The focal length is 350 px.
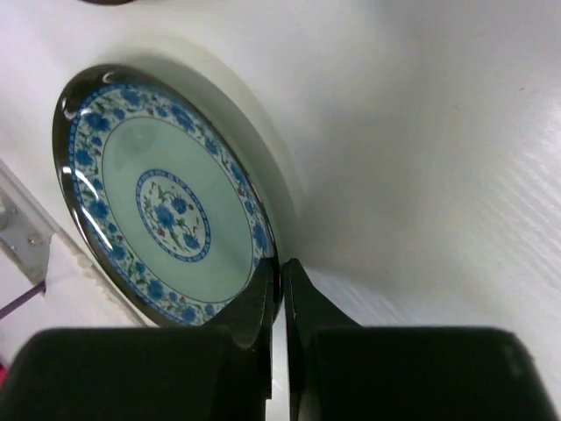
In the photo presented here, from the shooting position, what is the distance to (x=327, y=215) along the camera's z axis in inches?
5.25

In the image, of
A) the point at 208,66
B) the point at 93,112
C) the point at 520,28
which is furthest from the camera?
the point at 93,112

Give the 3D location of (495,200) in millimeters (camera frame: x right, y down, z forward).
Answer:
(62, -4, 101)

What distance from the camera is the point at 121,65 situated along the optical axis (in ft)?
0.473

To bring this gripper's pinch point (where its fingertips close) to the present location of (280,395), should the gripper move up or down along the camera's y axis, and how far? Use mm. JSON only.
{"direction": "down", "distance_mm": 31}

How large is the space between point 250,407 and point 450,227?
8.5 cm

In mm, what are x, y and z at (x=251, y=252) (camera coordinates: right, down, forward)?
(-16, 17, 156)

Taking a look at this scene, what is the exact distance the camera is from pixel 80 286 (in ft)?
0.922

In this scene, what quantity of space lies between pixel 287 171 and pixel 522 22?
0.082 metres

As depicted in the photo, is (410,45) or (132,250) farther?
(132,250)

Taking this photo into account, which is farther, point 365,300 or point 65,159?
point 65,159

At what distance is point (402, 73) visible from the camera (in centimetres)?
9.9

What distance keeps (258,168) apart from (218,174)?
0.060ft

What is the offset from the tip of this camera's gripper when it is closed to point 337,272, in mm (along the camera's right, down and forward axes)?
(23, 2, -6)

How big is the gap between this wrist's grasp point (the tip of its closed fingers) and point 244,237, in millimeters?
21

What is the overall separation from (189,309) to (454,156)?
0.160 meters

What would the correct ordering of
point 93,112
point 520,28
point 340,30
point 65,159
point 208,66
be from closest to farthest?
1. point 520,28
2. point 340,30
3. point 208,66
4. point 93,112
5. point 65,159

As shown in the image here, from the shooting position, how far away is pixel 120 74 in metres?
0.143

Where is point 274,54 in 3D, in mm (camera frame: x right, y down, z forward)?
(-4, -54, 117)

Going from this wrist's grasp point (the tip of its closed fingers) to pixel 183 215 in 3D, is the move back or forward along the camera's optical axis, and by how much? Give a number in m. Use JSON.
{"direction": "forward", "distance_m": 0.024}

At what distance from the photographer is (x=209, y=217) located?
164mm

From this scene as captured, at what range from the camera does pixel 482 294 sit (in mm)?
115

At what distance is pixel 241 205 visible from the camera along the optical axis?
147 millimetres

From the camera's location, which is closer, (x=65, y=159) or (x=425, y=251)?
(x=425, y=251)

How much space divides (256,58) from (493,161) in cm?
8.4

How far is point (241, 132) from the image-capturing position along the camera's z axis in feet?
0.449
